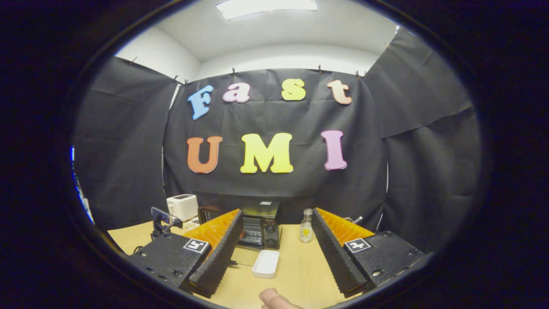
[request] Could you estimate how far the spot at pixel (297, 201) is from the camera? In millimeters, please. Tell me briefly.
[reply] Around 799 millimetres.
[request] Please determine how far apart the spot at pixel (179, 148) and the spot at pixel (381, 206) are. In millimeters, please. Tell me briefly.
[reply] Around 1572 millimetres.
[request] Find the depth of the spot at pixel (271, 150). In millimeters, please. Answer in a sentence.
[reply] The camera is 871 millimetres from the spot at pixel (271, 150).
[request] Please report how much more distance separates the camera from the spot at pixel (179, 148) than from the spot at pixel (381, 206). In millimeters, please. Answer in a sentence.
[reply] It's 179 millimetres deeper.
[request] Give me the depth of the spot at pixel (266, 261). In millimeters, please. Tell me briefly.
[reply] About 336 millimetres.
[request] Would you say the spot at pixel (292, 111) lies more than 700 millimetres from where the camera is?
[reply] Yes.
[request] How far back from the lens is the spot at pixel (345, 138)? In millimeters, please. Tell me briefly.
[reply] About 809 millimetres from the camera.
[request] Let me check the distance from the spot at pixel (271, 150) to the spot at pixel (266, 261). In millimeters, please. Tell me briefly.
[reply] Approximately 694 millimetres.
